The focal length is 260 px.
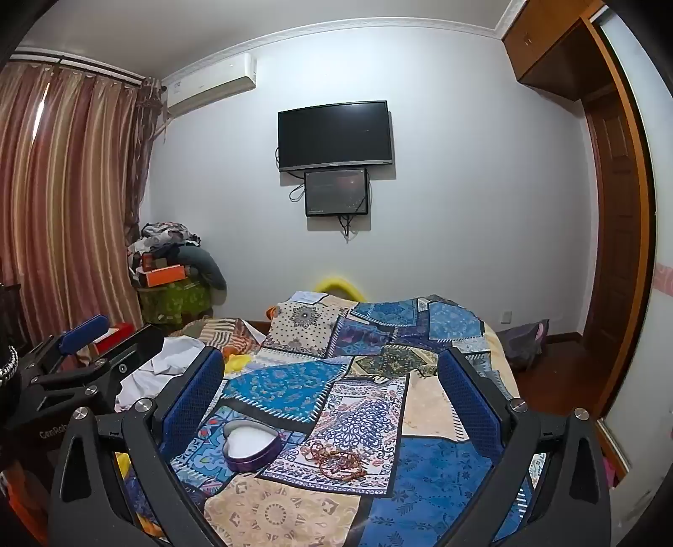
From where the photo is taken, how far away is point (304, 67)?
4.700 feet

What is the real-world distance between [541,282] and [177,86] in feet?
10.88

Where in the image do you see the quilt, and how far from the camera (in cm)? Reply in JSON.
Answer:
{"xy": [433, 484], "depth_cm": 22.1}

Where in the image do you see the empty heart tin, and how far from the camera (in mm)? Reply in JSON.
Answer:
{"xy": [251, 447], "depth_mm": 335}

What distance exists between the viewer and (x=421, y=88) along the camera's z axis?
132.4 centimetres

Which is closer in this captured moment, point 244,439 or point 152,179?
point 244,439

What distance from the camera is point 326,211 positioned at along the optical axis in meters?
1.58

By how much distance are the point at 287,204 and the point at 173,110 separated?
1.49m

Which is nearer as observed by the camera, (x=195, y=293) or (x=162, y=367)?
(x=162, y=367)

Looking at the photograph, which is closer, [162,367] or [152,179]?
[162,367]

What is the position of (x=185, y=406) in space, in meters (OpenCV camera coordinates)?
(-0.052, 0.047, 0.077)

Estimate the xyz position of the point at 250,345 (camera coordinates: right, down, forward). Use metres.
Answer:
(-0.374, 0.323, 1.195)

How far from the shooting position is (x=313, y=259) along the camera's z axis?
175.2 cm

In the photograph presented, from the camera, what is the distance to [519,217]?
1.38 meters

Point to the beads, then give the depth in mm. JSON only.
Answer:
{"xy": [338, 463], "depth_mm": 291}

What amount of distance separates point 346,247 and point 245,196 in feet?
2.68

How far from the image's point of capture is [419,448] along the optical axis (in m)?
0.30

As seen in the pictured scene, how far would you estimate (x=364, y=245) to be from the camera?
1.66 metres

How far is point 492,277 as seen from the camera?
151.9 cm

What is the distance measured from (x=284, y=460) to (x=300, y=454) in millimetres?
28
